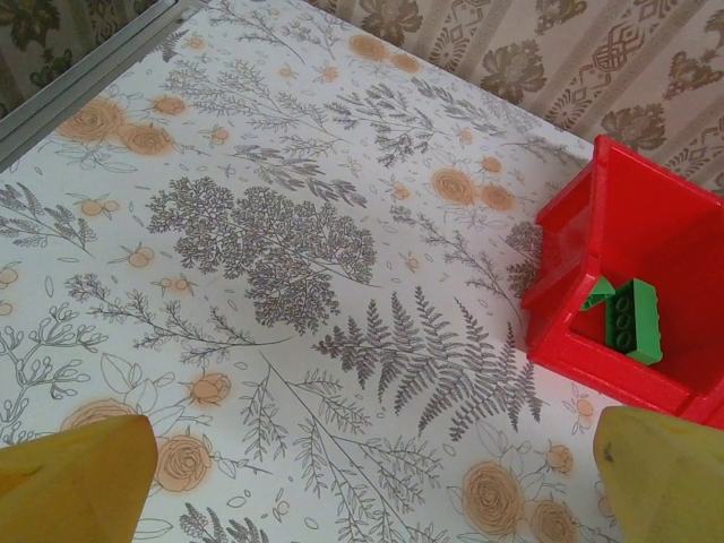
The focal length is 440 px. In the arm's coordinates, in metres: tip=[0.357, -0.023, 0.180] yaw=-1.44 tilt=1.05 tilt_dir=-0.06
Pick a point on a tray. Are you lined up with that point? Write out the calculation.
Tray: pixel (634, 216)
Where the gripper would land if lowered straight down: (277, 504)
Error right in the picture ≈ 0.270 m
Error up in the picture ≈ 0.214 m
Picture right, in the arm's axes = (cos(yaw), sin(yaw)) = (cos(-1.44), sin(-1.44)) = (0.130, -0.991)
Picture up, in the arm's axes = (-sin(yaw), cos(yaw)) = (0.991, 0.130)
Move = error right × picture right + error up × picture up = 0.270 × (0.130, -0.991) + 0.214 × (0.991, 0.130) = (0.247, -0.240) m
Target = tip + move = (0.357, -0.023) + (0.247, -0.240) = (0.604, -0.263) m
Distance to move = √(0.247² + (-0.240)²) = 0.344 m
Lined up (within 0.02 m)? 0.344 ≥ 0.02, so no
